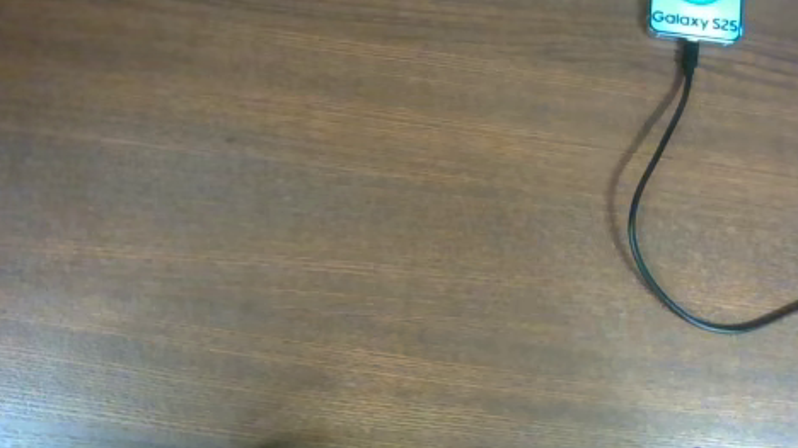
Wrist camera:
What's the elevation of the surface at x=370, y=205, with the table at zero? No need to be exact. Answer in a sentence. It's 0 centimeters up.
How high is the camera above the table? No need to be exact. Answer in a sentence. The camera is at 37 centimeters.
